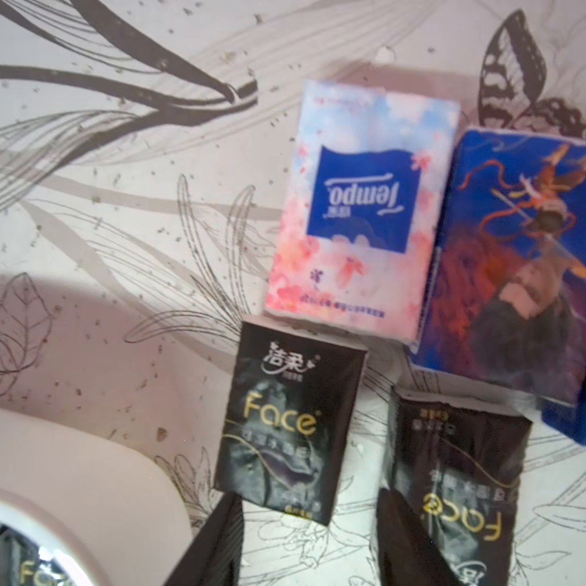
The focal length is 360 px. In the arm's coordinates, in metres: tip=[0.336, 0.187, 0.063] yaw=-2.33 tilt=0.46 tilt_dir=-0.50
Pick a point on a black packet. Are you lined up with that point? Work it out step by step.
Black packet: at (296, 380)
Spot straight below the gripper: (325, 460)
Error right in the picture ≈ -0.011 m
Error up in the picture ≈ 0.026 m
Picture right, in the arm's axes = (cos(yaw), sin(yaw)) = (cos(-2.33), sin(-2.33)) = (-0.688, -0.725)
Picture up, in the arm's axes = (-sin(yaw), cos(yaw)) = (0.725, -0.688)
Move = error right × picture right + error up × picture up = -0.011 × (-0.688, -0.725) + 0.026 × (0.725, -0.688) = (0.026, -0.010) m
Target = tip + move = (0.336, 0.187) + (0.026, -0.010) = (0.362, 0.177) m
Distance to move = √(0.026² + (-0.010)²) = 0.028 m
Lined up (within 0.02 m)? 0.028 ≥ 0.02, so no
